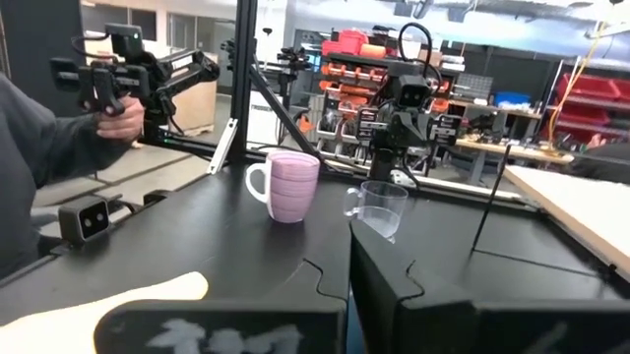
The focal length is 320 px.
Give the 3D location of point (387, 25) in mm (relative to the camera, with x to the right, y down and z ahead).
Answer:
(805, -1754, 3629)

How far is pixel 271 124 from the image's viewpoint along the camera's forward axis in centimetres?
305.8

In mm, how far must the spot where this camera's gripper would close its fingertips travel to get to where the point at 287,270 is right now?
312

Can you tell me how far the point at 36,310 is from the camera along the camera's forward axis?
0.289m

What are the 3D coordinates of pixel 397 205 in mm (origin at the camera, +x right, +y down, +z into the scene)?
(121, 40, 479)

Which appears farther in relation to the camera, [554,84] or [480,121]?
[554,84]

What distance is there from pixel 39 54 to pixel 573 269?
281.4 centimetres

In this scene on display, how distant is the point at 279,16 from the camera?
135.75 inches

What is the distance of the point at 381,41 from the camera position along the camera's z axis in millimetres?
2466

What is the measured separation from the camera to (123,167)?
2.895m

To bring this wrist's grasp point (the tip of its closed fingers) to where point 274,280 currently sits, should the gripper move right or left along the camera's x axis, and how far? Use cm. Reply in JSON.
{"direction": "left", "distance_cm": 6.2}

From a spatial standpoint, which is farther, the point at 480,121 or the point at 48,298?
the point at 480,121

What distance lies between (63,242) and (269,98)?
48.8 centimetres

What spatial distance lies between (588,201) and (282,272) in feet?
1.168

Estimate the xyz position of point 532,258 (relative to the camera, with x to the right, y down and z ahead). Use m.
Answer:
(0.358, 0.133, 0.525)

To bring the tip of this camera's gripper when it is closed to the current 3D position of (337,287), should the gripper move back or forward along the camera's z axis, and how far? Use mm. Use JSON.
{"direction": "back", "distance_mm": 47}

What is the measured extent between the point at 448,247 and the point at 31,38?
2.638 metres

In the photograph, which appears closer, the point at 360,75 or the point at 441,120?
the point at 441,120

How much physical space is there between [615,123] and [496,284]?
373.7 centimetres

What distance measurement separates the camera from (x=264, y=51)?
11.424 feet

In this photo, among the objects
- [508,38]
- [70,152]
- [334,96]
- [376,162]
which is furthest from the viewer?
[508,38]

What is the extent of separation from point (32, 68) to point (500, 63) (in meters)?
4.117

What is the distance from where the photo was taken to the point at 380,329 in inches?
2.76

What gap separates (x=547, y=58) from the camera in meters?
3.344

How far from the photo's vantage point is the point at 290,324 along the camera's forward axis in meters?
0.035

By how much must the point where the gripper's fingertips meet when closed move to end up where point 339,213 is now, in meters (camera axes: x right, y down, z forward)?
(0.030, 0.047, 0.480)

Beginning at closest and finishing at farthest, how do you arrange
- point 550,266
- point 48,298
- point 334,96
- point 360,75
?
point 48,298 → point 550,266 → point 360,75 → point 334,96
